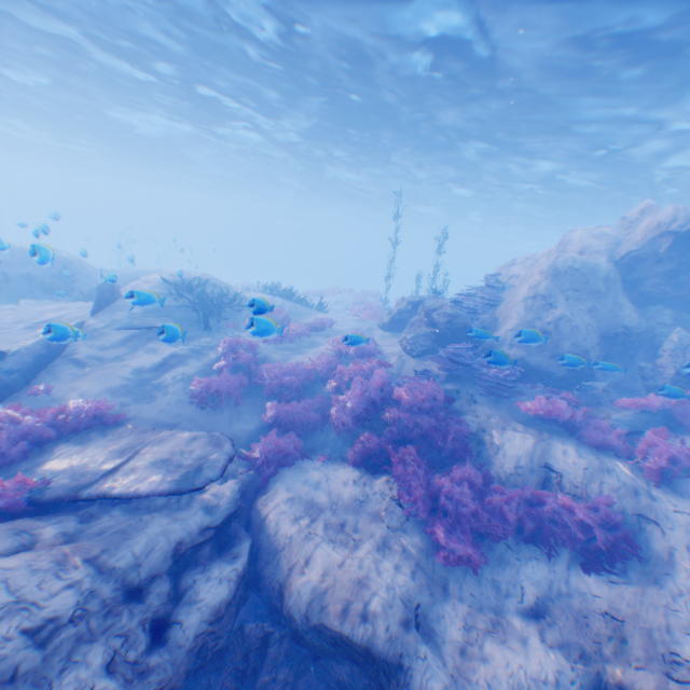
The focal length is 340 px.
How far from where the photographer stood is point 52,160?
47.8 metres

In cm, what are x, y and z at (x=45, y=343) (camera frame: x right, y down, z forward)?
(-855, -5, 986)

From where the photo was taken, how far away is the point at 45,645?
4121mm

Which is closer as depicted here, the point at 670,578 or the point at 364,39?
the point at 670,578

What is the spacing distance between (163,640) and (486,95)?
20.1 metres

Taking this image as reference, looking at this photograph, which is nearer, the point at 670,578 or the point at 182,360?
the point at 670,578

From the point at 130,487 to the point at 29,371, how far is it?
6.10 metres

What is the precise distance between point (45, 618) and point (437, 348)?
37.0 feet

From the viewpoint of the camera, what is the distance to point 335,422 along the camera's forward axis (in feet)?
33.1

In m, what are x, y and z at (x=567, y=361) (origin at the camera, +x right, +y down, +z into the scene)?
(5.27, 0.40, 8.16)

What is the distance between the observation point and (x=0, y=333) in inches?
430

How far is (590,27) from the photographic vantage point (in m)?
10.4

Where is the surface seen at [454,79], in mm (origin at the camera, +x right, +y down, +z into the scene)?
(4483, -10887, 14133)

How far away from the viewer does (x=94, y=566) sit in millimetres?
5051

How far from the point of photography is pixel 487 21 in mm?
10789

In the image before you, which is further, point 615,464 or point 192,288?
point 192,288

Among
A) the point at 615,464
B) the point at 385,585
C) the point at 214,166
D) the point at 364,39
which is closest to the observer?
the point at 385,585

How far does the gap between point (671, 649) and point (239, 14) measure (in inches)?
788

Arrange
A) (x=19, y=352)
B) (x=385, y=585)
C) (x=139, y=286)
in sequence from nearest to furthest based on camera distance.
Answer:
(x=385, y=585)
(x=19, y=352)
(x=139, y=286)

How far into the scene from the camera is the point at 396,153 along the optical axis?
23.8 meters

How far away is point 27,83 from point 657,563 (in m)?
36.4

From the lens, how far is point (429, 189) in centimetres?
3175

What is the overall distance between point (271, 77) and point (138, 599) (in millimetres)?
19846
